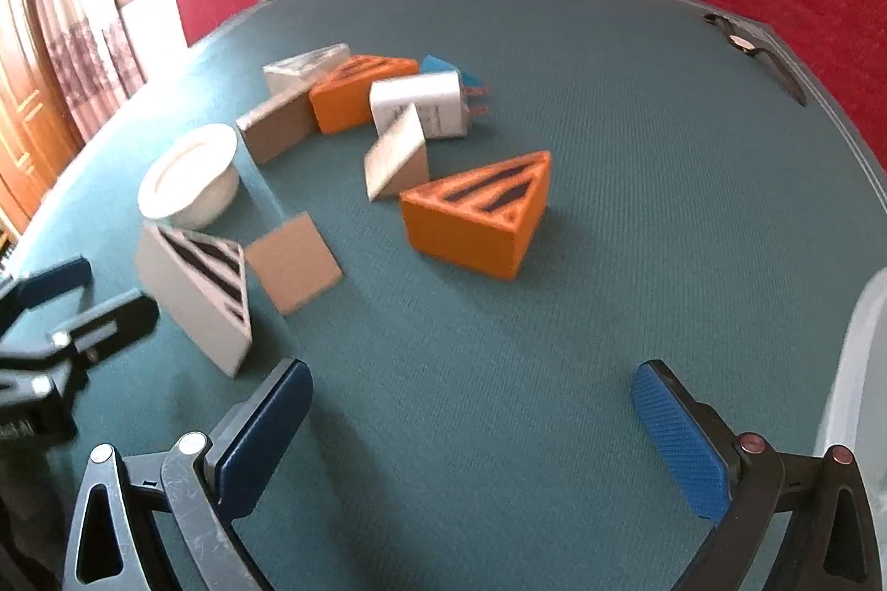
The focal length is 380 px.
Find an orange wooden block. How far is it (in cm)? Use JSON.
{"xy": [475, 219], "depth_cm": 11.9}
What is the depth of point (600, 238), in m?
0.149
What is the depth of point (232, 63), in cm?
28.7
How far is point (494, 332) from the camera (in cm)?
12.7
